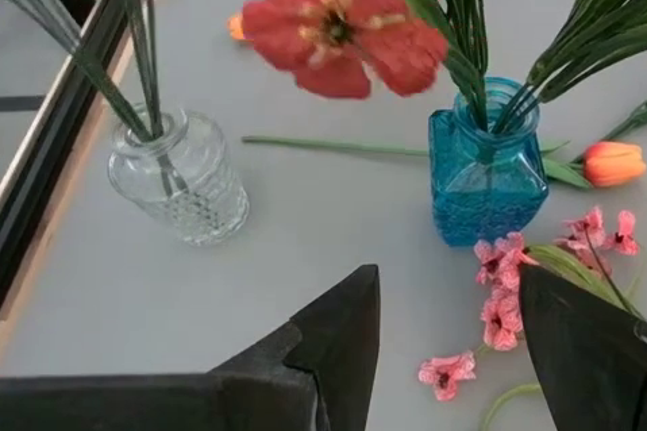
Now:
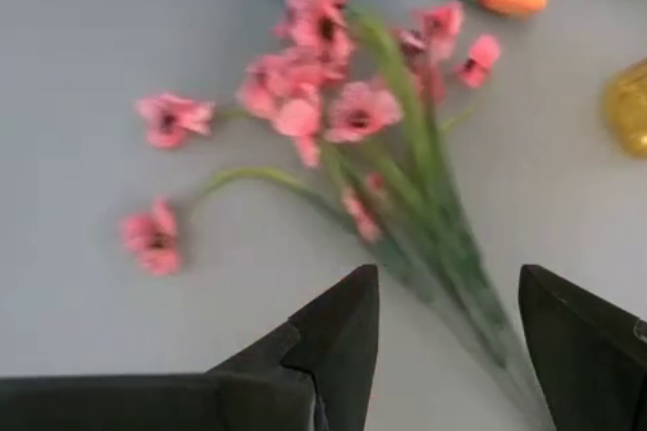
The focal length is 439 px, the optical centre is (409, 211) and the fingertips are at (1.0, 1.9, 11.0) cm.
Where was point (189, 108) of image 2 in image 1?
[458, 364]
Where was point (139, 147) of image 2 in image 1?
[428, 407]
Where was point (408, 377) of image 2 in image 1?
out of view
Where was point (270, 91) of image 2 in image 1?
[508, 329]
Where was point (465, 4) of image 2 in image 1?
[595, 200]
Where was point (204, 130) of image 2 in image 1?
[473, 376]
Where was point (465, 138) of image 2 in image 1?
[645, 295]
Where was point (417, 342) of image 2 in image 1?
out of view
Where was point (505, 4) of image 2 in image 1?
[616, 181]
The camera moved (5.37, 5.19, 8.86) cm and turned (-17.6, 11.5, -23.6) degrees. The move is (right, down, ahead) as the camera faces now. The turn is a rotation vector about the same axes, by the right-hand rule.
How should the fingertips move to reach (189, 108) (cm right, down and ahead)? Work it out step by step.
Same point in image 1: (458, 364)
Lens distortion: small
Without the rotation = (458, 364) rotated by (17.6, -11.5, 23.6) degrees = (336, 216)
Disparity in x = 336 - 189 = 147 px
Pixels from centre = 336 - 409 = -73 px
Depth = (focal length · move right - pixels from centre · move ahead) / disparity = (439 · 5.37 - (-73) · 8.86) / 147 = (2357.43 - (-646.78)) / 147 = 3004.21 / 147 = 20.4 cm
Right of the camera = (x - centre x) · depth / focal length = (189 - 409) · 20.4 / 439 = -10.2 cm
Down from the camera = (y - centre y) · depth / focal length = (108 - 211) · 20.4 / 439 = -4.8 cm
Offset = (right, down, depth) - fingertips = (-10.2, -4.8, 20.4) - (1.0, 1.9, 11.0) = (-11.2, -6.7, 9.4) cm
Between the fingers? no
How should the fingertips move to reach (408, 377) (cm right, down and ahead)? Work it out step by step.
Same point in image 1: out of view, so can't triangulate
Depth ≈ 23.1 cm
Right of the camera = (x - centre x) · depth / focal length = (408 - 409) · 23.1 / 439 = -0.1 cm
Down from the camera = (y - centre y) · depth / focal length = (377 - 211) · 23.1 / 439 = 8.7 cm
Offset = (right, down, depth) - fingertips = (-0.1, 8.7, 23.1) - (1.0, 1.9, 11.0) = (-1.1, 6.8, 12.1) cm
Between the fingers? no
